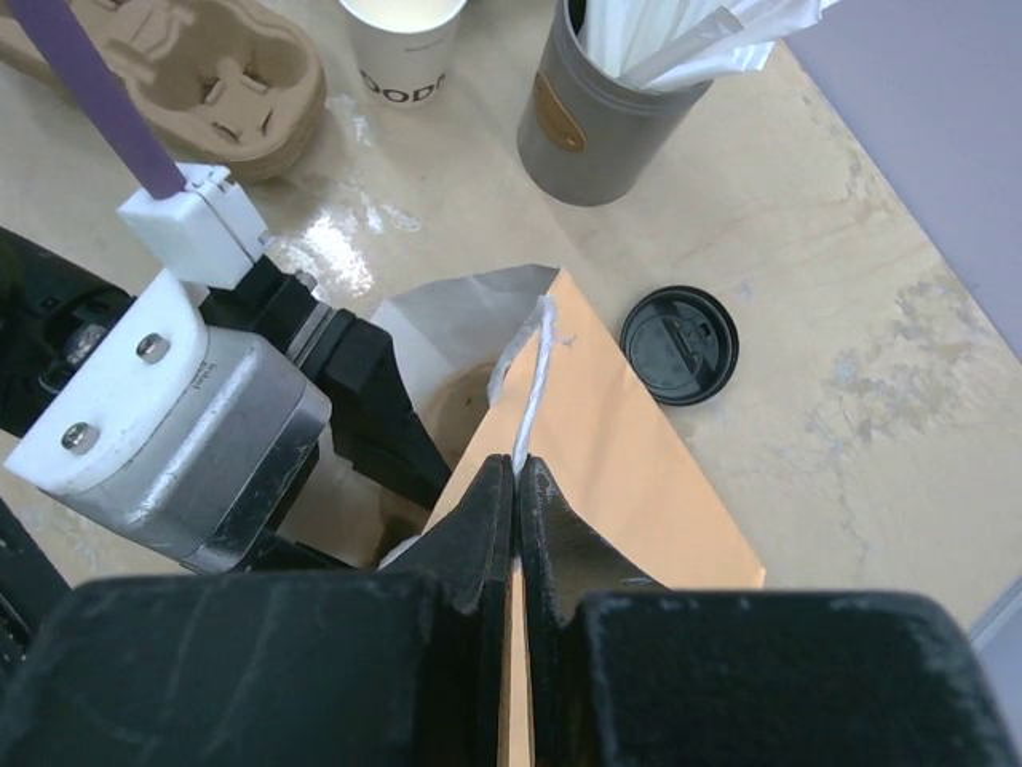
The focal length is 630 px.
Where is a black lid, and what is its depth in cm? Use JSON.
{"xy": [679, 336], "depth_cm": 49.2}
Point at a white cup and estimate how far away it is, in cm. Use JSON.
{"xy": [403, 39], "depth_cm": 38.4}
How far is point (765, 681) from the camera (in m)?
0.030
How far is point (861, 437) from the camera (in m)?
0.520
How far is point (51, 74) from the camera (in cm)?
38.4
